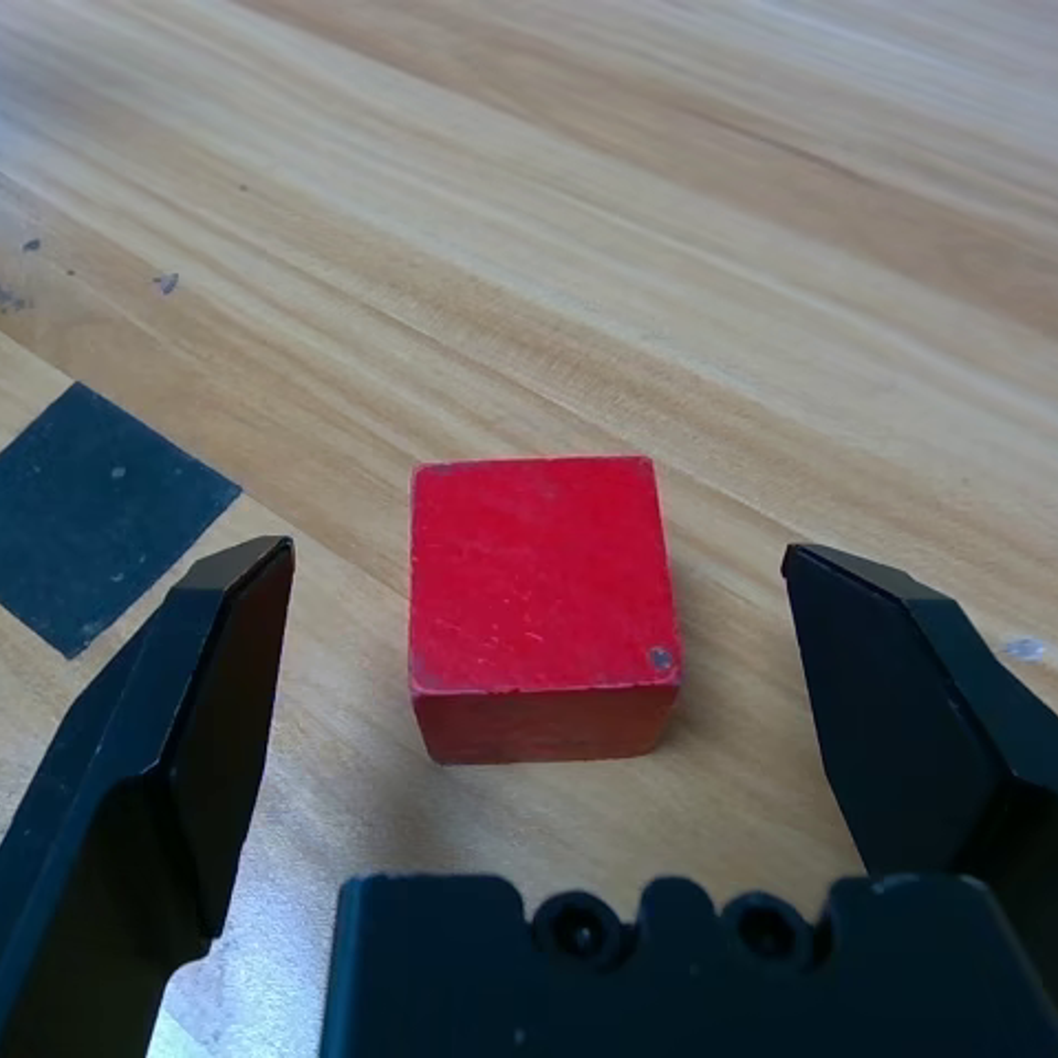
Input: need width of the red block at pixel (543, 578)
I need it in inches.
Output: I'd put it at 1.5 inches.
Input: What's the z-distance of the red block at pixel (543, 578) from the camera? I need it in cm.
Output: Estimated at 12.9 centimeters.
